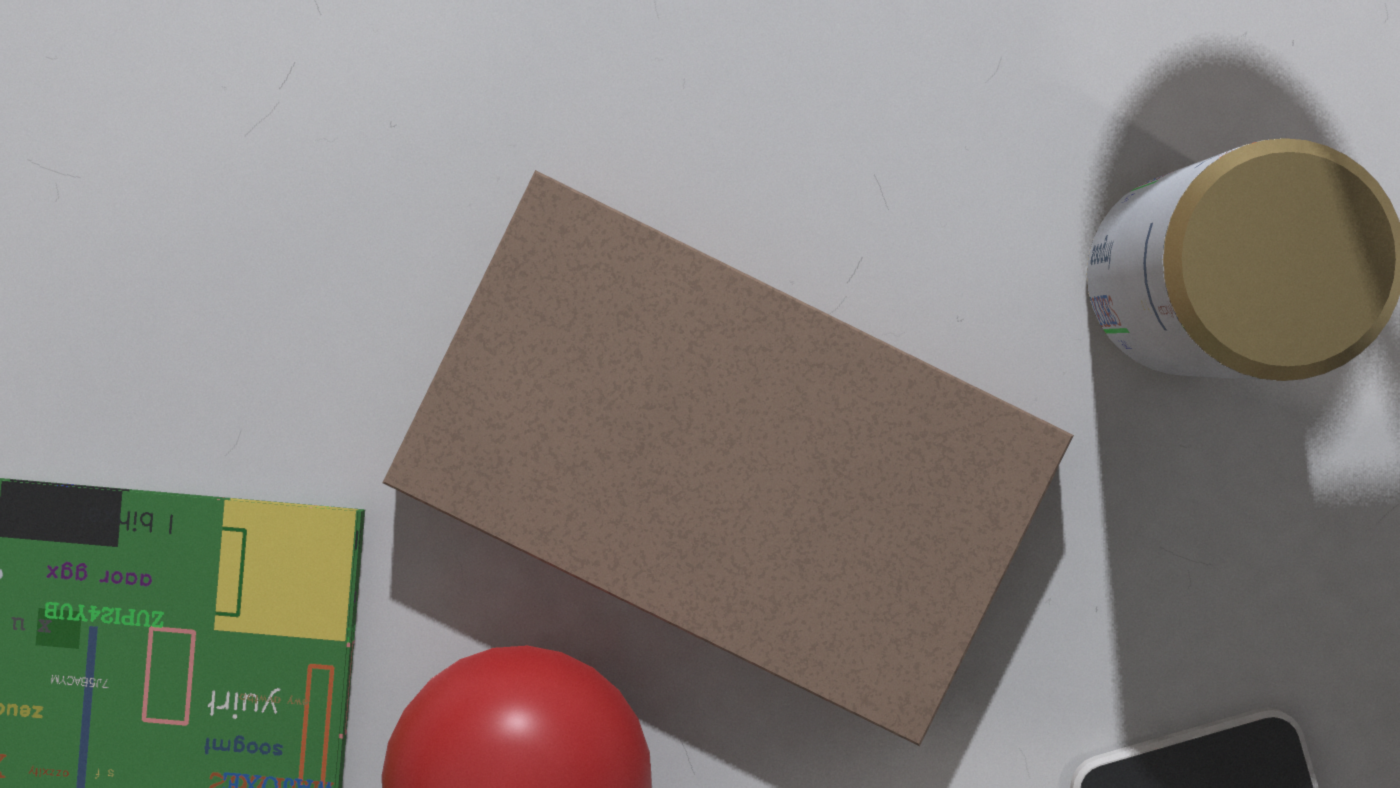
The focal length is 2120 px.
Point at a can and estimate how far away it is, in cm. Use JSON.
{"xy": [1249, 264], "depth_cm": 57.4}
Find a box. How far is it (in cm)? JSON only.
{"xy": [727, 458], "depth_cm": 66.4}
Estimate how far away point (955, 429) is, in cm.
66.4
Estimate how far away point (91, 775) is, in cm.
69.0
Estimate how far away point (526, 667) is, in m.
0.644
